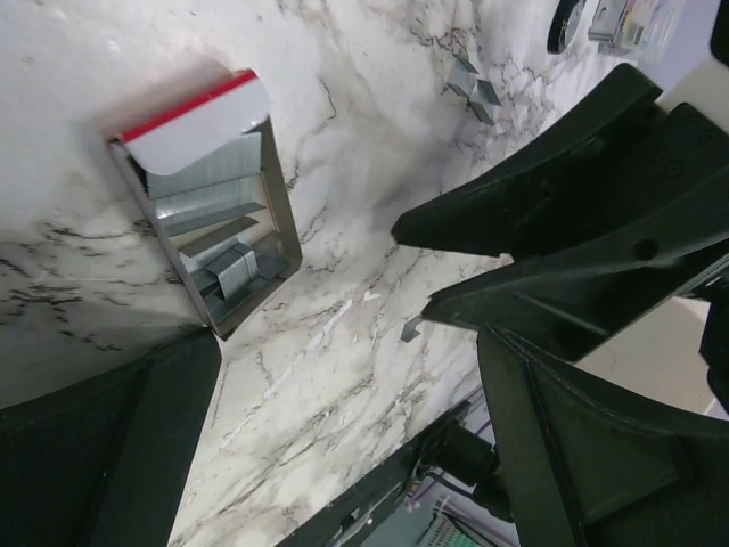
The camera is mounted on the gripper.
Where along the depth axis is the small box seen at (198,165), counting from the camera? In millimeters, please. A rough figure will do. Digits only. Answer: 112
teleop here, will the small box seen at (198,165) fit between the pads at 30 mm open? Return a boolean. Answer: false
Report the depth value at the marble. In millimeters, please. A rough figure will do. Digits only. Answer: 245
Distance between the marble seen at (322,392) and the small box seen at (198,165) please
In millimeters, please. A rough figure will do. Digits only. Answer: 162
